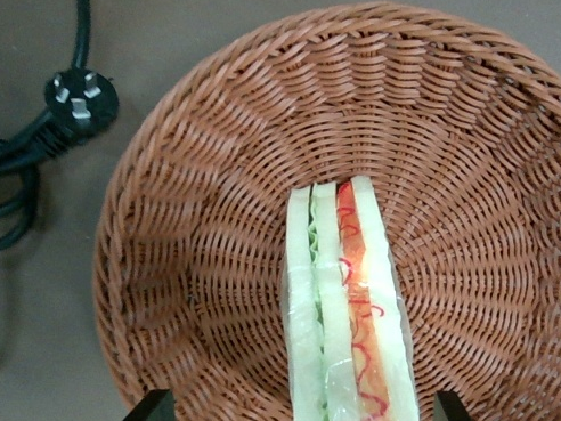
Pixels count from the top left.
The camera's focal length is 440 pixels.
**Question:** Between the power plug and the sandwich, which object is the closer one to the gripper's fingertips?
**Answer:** The sandwich.

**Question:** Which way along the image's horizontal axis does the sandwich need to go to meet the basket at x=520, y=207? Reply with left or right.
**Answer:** Right.

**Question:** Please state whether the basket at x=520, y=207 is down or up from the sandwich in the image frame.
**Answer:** Up.

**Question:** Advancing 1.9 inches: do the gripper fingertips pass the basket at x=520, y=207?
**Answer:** No.

